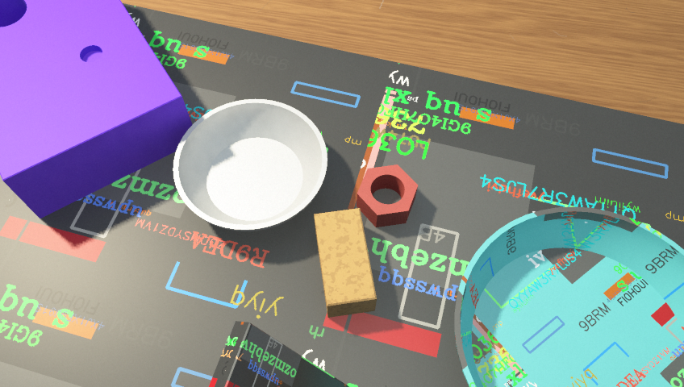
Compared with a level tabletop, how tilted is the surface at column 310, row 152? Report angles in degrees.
approx. 55 deg

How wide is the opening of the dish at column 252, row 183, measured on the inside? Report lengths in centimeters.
approx. 9cm

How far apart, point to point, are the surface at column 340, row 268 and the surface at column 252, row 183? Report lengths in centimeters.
approx. 9cm

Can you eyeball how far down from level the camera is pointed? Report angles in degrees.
approx. 61 deg

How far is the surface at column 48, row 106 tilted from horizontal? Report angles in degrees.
approx. 0 deg

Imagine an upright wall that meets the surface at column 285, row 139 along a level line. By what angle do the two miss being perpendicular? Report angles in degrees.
approx. 46 deg

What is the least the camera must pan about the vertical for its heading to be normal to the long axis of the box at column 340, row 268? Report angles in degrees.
approx. 81 deg

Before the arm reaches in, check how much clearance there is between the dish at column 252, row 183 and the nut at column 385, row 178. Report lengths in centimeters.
approx. 2cm

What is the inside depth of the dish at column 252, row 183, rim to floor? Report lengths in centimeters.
approx. 2cm

